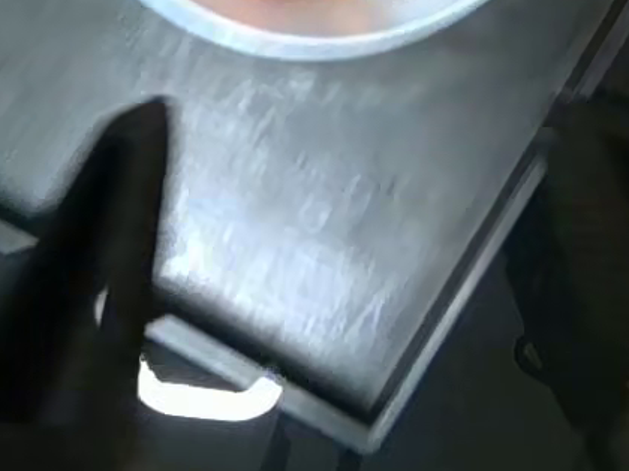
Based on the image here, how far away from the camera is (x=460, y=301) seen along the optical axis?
0.269m

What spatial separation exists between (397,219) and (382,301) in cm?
2.4

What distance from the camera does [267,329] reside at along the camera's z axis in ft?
0.920

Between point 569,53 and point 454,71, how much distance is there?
30 millimetres

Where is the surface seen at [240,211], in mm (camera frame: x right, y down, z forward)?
(-21, -7, 273)

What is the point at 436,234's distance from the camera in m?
0.266

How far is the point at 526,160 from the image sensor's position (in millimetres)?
258

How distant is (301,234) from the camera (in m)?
0.272

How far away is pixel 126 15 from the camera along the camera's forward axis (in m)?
0.265

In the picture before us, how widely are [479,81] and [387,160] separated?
0.108 feet

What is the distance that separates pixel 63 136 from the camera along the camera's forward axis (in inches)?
10.85

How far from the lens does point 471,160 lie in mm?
260

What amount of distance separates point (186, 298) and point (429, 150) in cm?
8.3

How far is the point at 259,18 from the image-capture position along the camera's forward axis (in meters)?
0.236

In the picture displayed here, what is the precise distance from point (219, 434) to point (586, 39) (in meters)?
0.155

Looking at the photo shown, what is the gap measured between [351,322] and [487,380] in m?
0.042

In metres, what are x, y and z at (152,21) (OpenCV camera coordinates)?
(-0.046, -0.060, 0.264)

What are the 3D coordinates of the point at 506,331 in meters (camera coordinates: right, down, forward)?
(0.054, 0.026, 0.274)
